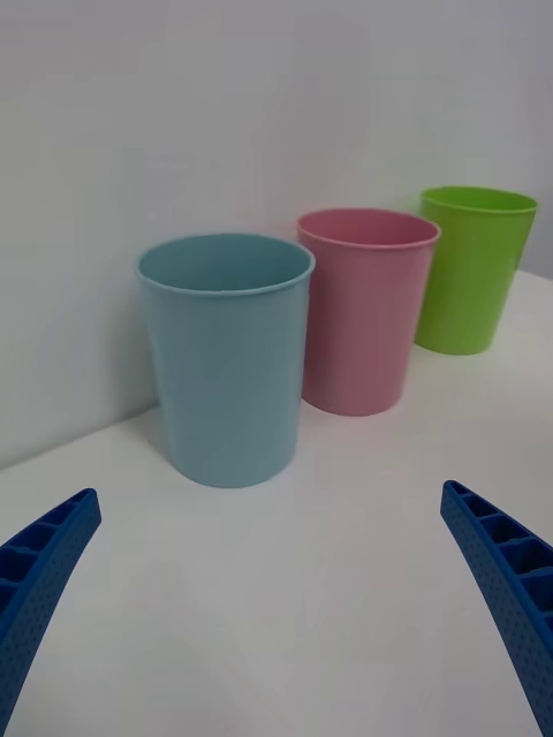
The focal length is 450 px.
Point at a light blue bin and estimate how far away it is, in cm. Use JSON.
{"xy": [227, 369], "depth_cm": 39.6}
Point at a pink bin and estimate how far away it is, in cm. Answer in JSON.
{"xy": [360, 317], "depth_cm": 50.5}
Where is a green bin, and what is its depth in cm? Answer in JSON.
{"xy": [470, 271], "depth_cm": 64.0}
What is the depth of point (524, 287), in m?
0.962
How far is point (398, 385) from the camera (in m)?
0.591
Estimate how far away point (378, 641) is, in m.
0.349
